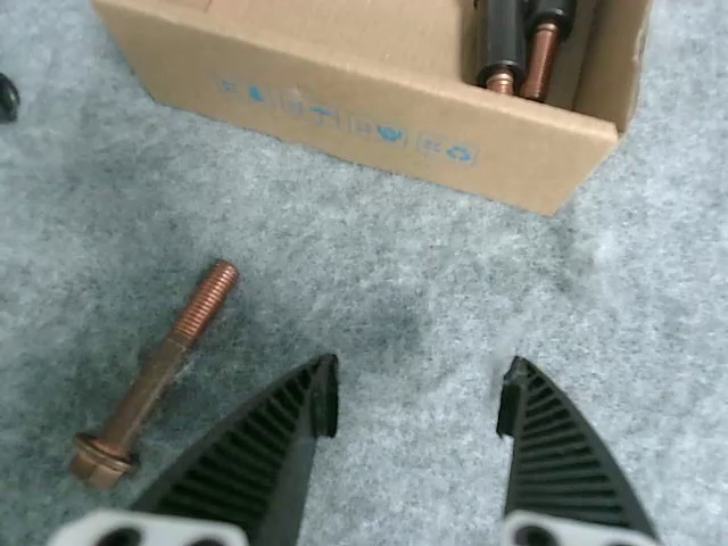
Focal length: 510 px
**Question:** Taking depth into account, what's the distance between pixel (504, 282) and pixel (686, 397)?
**Answer:** My estimate is 2.6 inches.

**Question:** How far is pixel (433, 259) from me, looking through this camera?
**Answer:** It's 6.9 inches away.

**Question:** Please tell me the depth of pixel (393, 456) as seen from the camera.
**Answer:** Maybe 6.1 inches.

**Question:** What's the distance from my viewpoint to pixel (504, 282)?
**Answer:** The camera is 6.8 inches from pixel (504, 282).

**Question:** What is the distance between the camera and pixel (160, 267)?
**Answer:** About 6.8 inches from the camera.

**Question:** Where along the depth axis is pixel (182, 468), counting from the camera?
**Answer:** 3.4 inches.

